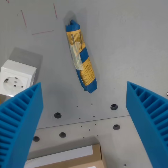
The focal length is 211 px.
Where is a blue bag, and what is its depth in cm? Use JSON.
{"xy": [81, 57], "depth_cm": 42.9}
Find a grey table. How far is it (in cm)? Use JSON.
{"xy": [138, 42], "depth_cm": 44.8}
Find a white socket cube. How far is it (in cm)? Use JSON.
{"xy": [16, 77], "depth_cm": 45.2}
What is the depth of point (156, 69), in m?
0.476
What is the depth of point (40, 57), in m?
0.460
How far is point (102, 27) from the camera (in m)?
0.433
